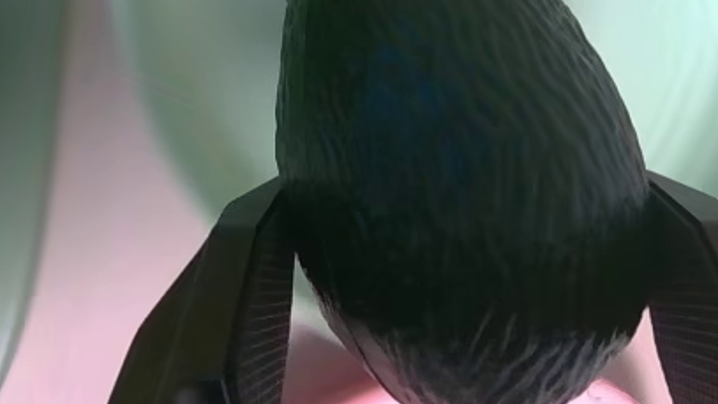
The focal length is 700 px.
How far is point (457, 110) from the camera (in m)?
0.085
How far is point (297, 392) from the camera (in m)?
0.171
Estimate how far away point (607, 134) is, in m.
0.093
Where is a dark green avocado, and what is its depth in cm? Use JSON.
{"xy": [456, 210], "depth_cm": 8.5}
